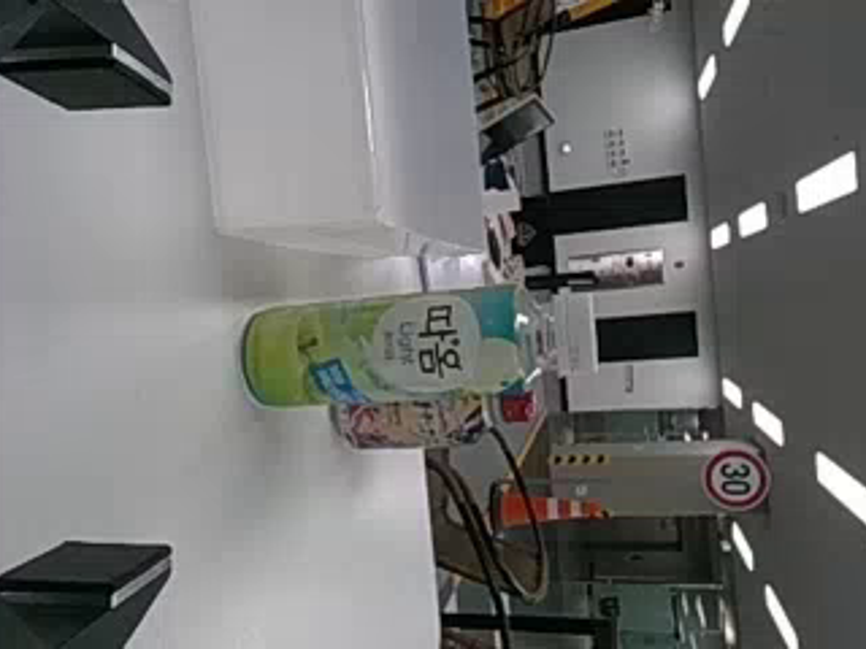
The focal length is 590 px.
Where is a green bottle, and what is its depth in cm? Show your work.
Position in the image: (426, 344)
Edge pixels: (388, 299), (397, 401)
Apparent size = √((397 - 388)² + (401 - 299)²) = 102 px
True size ≈ 5.5 cm
Distance = focal length · true size / apparent size = 590 · 5.5 / 102 = 31.8 cm
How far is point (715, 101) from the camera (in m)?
8.821
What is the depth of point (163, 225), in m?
0.288
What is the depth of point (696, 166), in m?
10.190
